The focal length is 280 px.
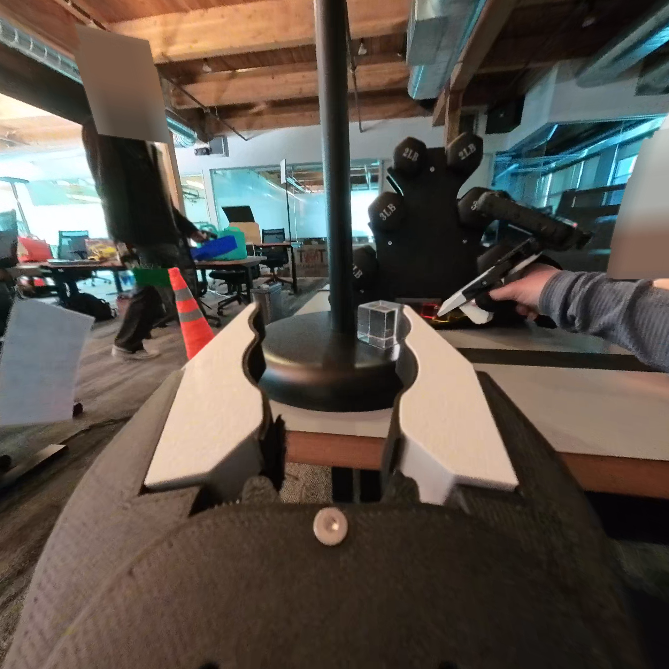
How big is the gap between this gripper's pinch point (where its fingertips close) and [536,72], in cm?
650.3

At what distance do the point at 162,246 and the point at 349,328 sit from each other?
185.4 cm

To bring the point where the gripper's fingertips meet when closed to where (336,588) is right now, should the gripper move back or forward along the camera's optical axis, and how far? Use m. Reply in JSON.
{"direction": "back", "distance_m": 0.109}

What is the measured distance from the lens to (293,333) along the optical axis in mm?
345

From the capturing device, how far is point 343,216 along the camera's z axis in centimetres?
29.6

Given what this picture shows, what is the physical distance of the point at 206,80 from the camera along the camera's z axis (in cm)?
449.4

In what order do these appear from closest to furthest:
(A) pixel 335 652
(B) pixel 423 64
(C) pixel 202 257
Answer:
(A) pixel 335 652, (C) pixel 202 257, (B) pixel 423 64

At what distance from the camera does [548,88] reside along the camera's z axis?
4.125 metres

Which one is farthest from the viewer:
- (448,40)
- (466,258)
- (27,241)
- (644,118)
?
(644,118)

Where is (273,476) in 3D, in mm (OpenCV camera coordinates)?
(-45, 104, 206)

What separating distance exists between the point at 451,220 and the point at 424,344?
471mm

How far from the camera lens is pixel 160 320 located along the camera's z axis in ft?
8.134

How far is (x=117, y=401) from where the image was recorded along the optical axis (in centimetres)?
160.2

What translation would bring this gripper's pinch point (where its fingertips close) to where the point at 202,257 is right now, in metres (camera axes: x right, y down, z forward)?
(-1.112, -0.634, 2.208)

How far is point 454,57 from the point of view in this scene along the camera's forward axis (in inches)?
116.80

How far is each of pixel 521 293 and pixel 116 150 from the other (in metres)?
1.701

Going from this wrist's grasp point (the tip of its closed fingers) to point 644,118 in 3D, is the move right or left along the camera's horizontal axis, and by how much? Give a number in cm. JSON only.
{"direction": "right", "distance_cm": 444.9}

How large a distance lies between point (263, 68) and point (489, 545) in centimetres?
606.1

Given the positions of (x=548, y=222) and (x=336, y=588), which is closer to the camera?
(x=336, y=588)

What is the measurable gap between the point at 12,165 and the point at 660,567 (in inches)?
319.80

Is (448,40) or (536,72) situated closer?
(448,40)

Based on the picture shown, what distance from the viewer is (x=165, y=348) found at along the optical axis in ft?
7.892

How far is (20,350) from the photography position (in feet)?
3.188

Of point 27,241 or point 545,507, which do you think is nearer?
point 545,507

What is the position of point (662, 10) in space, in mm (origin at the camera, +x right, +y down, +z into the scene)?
(3218, -3177, 2750)

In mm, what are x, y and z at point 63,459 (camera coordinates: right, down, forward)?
(-1124, 520, 1165)

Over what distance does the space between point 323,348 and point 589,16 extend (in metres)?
5.749
